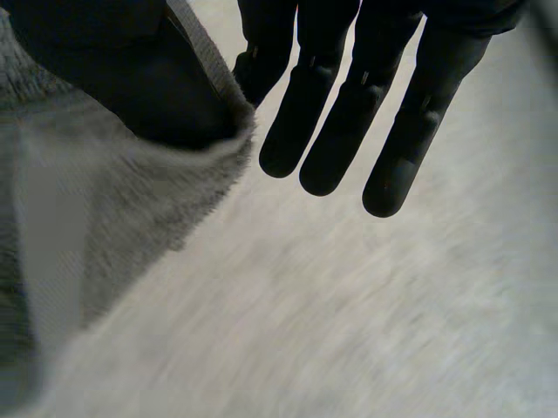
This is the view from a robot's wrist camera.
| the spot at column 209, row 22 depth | 58 cm |
